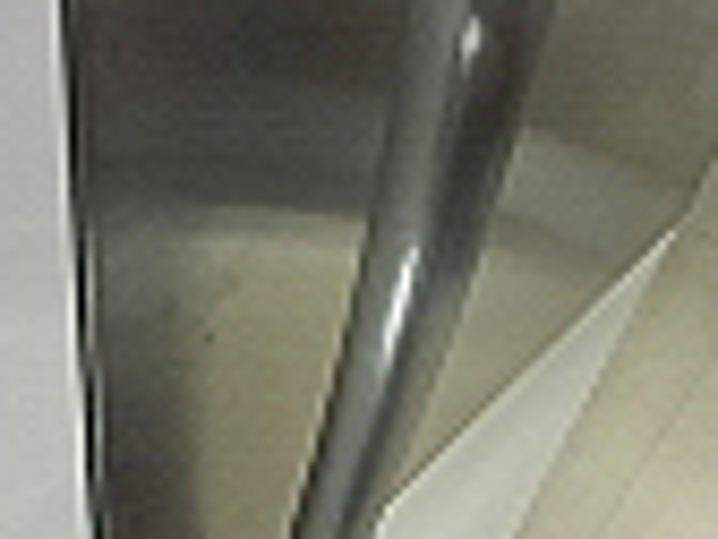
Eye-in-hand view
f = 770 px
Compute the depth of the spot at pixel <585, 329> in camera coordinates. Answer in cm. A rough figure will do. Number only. 79
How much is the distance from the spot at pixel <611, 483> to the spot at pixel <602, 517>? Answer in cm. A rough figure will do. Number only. 8
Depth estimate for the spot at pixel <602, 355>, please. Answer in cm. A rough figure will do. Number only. 92
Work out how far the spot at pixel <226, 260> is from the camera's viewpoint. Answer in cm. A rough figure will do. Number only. 20
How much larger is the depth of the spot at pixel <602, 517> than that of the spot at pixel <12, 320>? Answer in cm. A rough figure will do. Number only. 105
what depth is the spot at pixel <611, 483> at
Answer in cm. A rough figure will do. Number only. 117
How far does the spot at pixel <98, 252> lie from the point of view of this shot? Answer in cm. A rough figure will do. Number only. 17
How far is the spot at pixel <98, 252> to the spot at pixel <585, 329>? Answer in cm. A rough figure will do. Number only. 69
